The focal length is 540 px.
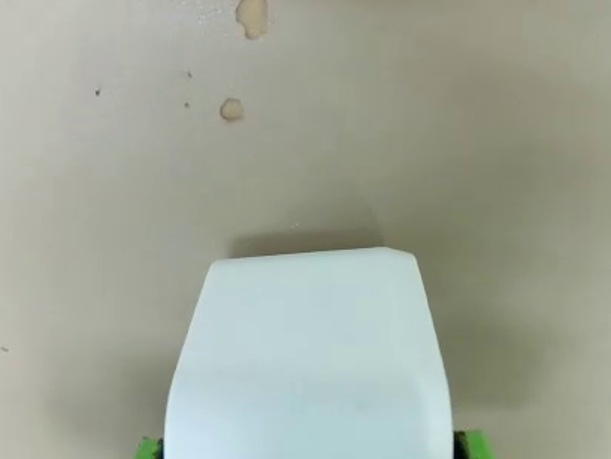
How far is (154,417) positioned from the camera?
16.8 cm

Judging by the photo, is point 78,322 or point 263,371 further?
point 78,322

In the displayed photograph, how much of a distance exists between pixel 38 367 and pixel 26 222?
54 mm

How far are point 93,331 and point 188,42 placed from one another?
8.8 centimetres

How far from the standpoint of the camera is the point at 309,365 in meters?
0.086

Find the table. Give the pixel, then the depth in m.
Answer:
(30, 139), 0.120 m

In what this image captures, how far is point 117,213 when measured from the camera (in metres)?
0.131

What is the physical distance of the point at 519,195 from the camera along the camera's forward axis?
0.132m

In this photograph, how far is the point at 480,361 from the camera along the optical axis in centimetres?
15.8

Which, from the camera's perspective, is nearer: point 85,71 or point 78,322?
point 85,71

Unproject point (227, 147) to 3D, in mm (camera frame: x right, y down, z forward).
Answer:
(-18, -19, 124)

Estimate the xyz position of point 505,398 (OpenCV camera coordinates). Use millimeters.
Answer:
(68, 56, 167)

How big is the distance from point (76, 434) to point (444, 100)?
0.531 feet

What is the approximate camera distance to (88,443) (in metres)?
0.174

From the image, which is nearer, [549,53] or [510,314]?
[549,53]

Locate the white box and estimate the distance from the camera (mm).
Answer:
(308,392), 82 mm

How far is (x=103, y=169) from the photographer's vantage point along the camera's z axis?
125 mm

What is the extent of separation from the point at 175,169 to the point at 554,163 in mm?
94

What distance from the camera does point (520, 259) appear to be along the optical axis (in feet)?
0.462
